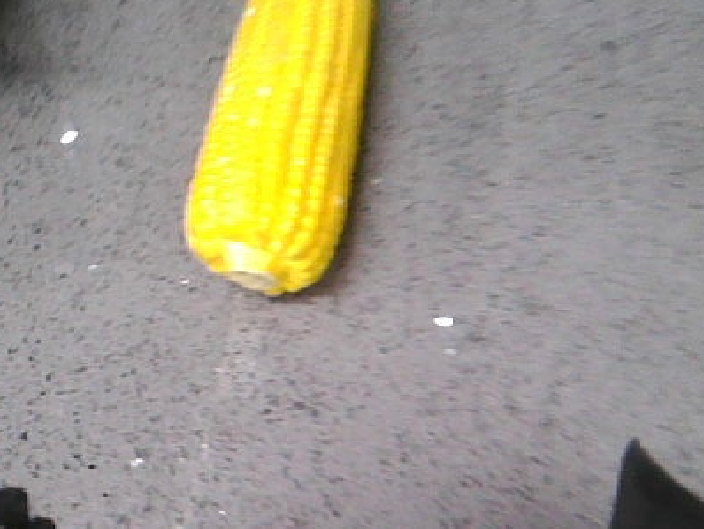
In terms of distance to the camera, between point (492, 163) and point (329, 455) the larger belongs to point (492, 163).
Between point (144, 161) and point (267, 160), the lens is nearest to point (267, 160).
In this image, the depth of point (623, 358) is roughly 29 cm.
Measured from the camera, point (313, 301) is 30 cm away.
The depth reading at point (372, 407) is 29 cm.
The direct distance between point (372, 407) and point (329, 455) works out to 2 cm.
